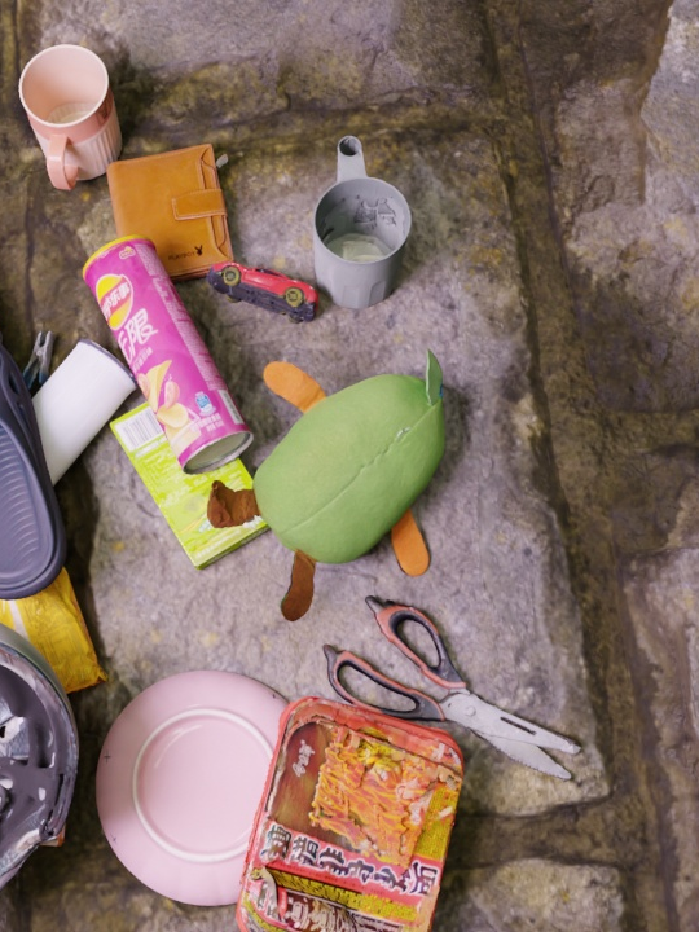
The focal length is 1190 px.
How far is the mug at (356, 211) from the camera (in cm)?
107.2
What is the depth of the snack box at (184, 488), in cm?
106.3
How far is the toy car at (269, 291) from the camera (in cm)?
109.3
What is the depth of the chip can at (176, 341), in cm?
104.4
